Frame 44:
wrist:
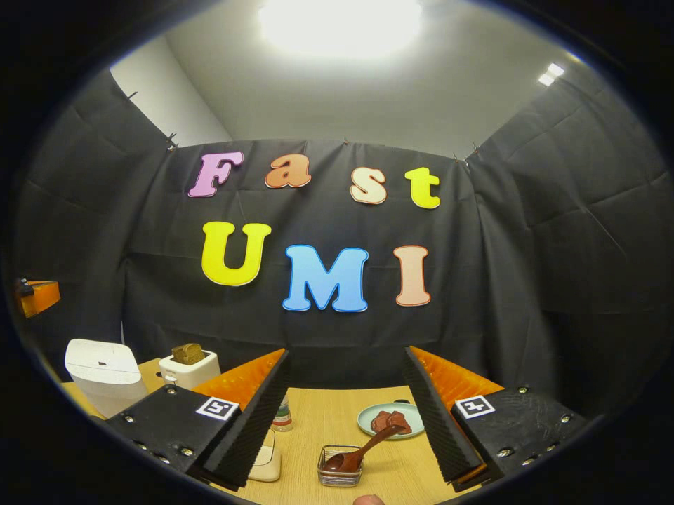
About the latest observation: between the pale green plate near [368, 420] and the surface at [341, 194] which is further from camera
the surface at [341, 194]
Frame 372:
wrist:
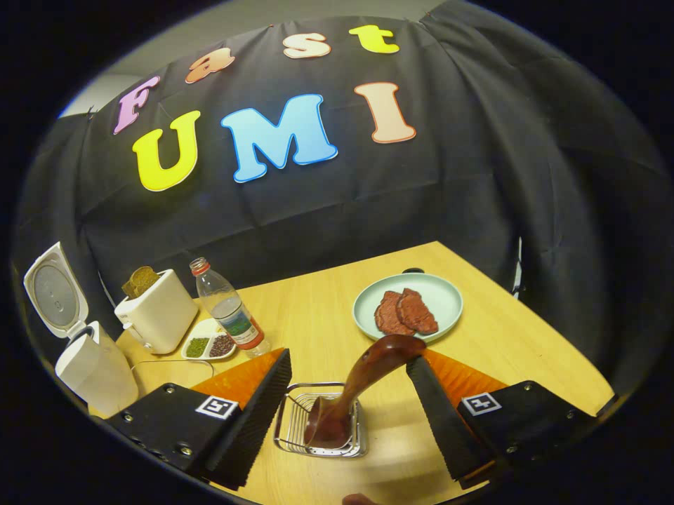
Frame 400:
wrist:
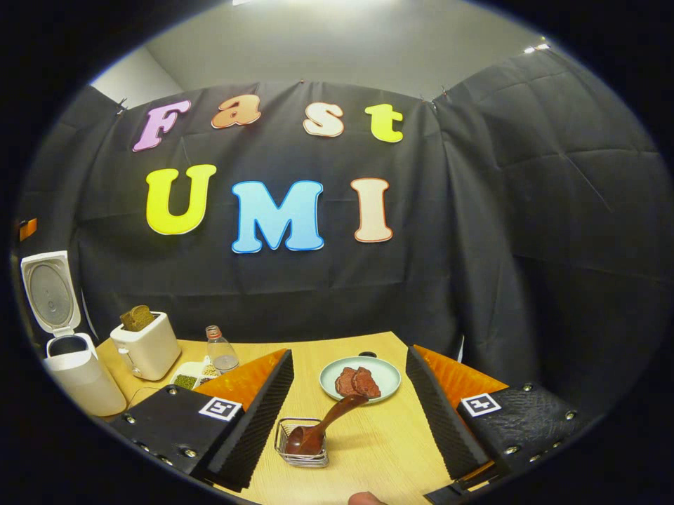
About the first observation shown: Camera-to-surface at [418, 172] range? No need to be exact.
45 in
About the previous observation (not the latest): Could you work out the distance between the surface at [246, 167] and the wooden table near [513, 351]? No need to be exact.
34 in
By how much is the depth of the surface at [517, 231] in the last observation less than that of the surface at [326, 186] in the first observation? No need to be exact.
19 in
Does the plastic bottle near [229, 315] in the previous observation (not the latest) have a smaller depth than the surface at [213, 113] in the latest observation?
yes
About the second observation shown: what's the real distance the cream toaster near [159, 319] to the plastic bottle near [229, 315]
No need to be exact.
11 in
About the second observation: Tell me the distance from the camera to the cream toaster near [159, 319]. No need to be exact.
16 in
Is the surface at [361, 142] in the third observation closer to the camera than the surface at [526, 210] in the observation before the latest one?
no
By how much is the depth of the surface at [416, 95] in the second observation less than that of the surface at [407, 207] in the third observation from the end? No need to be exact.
19 in
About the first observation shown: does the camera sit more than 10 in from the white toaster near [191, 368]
yes
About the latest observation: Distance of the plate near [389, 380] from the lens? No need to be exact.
18 in
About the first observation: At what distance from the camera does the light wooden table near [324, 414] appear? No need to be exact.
20 in
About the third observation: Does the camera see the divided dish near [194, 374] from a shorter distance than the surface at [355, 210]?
yes
